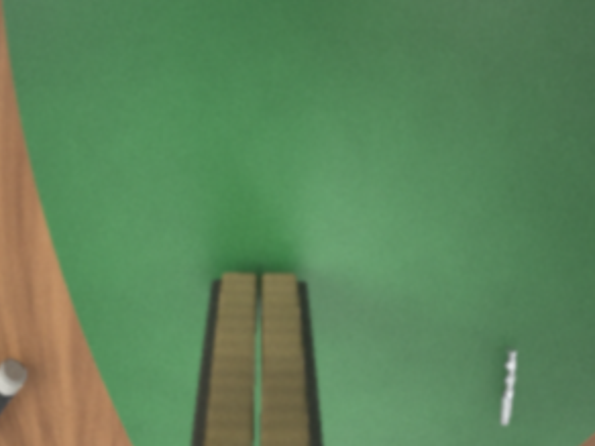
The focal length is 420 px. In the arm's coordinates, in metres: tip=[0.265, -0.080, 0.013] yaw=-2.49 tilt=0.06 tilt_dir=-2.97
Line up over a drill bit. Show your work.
Drill bit: pixel (508, 394)
Spot straight below the gripper: (258, 290)
Error right in the picture ≈ 0.086 m
Error up in the picture ≈ -0.055 m
Picture right, in the arm's axes = (cos(yaw), sin(yaw)) = (cos(-2.49), sin(-2.49)) = (-0.795, -0.606)
Picture up, in the arm's axes = (-sin(yaw), cos(yaw)) = (0.606, -0.795)
Move = error right × picture right + error up × picture up = 0.086 × (-0.795, -0.606) + (-0.055) × (0.606, -0.795) = (-0.102, -0.008) m
New position = tip + move = (0.265, -0.080) + (-0.102, -0.008) = (0.163, -0.088) m
Distance to move = √((-0.102)² + (-0.008)²) = 0.102 m
Lined up already (within 0.02 m)? 0.102 ≥ 0.02, so no
